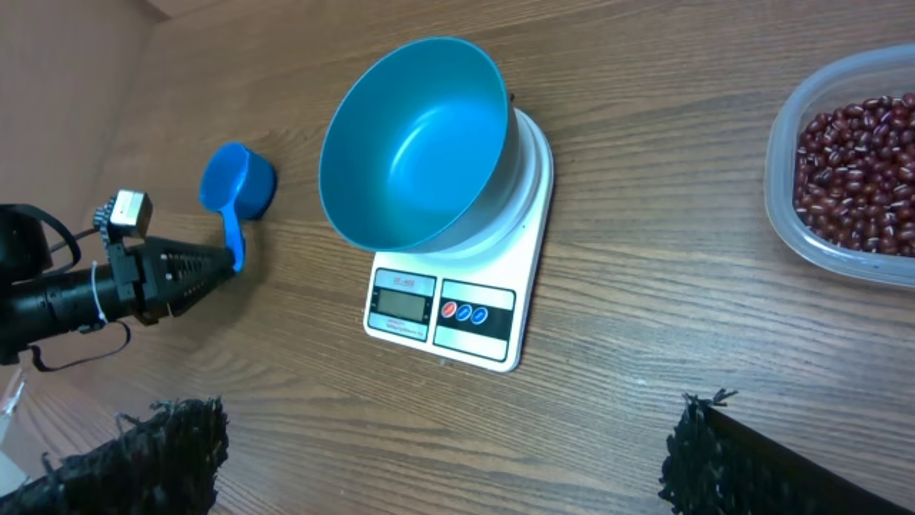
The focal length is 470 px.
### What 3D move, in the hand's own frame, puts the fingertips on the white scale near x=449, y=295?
Move 0.2 inches left, 4.6 inches down and 10.3 inches forward.

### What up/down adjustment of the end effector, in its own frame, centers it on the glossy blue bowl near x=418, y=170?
It's 1.2 inches down in the gripper's frame.

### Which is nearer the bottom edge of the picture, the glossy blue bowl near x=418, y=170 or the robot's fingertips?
The robot's fingertips are nearer the bottom of the picture than the glossy blue bowl near x=418, y=170.

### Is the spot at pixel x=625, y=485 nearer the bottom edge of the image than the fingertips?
Yes.

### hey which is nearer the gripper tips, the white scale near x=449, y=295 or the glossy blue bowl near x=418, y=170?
It's the white scale.

